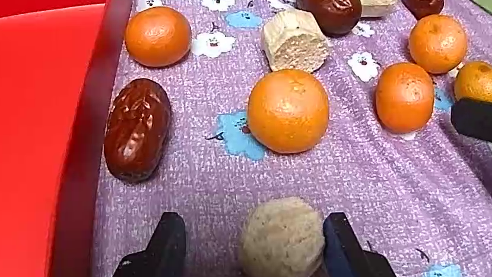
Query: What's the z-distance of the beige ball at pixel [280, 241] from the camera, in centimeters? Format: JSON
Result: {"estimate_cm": 10.9}
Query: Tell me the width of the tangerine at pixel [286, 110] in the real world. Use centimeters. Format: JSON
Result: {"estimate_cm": 3.3}
